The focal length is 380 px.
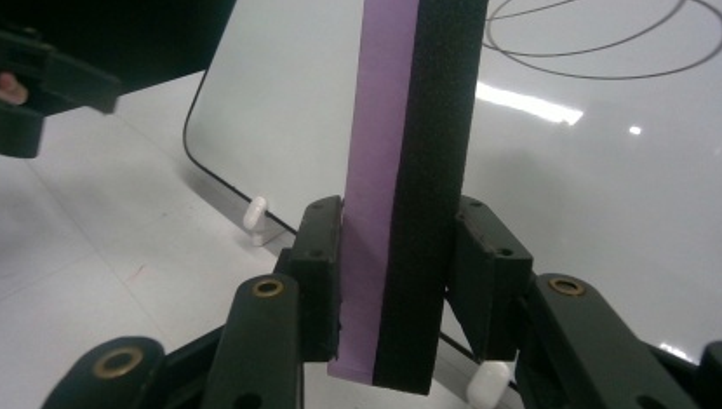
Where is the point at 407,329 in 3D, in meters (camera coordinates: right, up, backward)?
(0.011, -0.029, -0.086)

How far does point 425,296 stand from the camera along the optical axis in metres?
0.085

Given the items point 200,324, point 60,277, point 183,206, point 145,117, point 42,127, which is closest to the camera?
point 42,127

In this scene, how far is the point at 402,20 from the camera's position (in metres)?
0.075

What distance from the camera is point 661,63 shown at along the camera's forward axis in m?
0.151

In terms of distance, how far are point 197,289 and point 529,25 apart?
235mm

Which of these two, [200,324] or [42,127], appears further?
[200,324]

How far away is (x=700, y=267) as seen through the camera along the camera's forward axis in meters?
0.136

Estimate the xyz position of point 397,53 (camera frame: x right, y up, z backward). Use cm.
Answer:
(0.7, 3.1, -7.6)

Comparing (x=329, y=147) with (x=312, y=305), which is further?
(x=329, y=147)

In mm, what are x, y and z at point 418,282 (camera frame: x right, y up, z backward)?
(13, -17, -84)

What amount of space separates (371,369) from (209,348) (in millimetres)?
42

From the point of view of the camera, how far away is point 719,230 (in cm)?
13.5

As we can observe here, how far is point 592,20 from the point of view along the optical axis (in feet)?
0.545

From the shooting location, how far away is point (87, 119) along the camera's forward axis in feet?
1.323

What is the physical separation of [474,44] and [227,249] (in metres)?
0.226

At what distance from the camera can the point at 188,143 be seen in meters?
0.305

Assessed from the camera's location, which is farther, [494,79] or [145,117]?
[145,117]

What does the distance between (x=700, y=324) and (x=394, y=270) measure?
127 mm

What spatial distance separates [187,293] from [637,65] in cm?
26.0

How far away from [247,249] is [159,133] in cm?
20.7

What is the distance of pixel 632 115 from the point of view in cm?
15.3

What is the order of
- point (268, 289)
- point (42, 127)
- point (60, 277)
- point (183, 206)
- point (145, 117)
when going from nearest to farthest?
point (268, 289) < point (42, 127) < point (60, 277) < point (183, 206) < point (145, 117)
